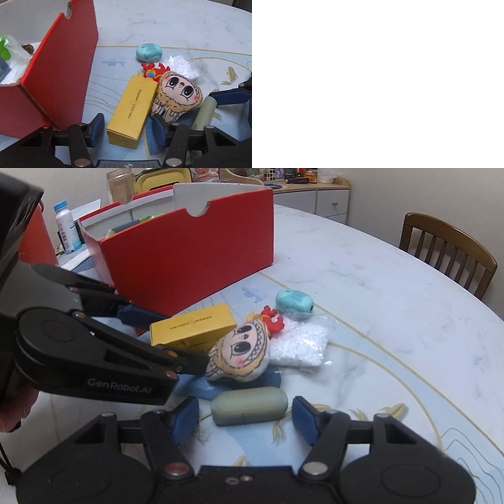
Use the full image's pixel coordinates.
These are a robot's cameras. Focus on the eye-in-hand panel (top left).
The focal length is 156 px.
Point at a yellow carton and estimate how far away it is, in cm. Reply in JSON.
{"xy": [130, 112], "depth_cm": 14.4}
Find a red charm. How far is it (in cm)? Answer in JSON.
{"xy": [150, 70], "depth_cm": 19.8}
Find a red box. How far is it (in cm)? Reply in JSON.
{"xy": [63, 73], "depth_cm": 13.1}
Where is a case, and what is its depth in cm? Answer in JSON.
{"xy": [205, 114], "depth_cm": 15.0}
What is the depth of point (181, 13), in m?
0.357
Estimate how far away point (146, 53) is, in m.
0.222
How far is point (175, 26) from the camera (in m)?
0.310
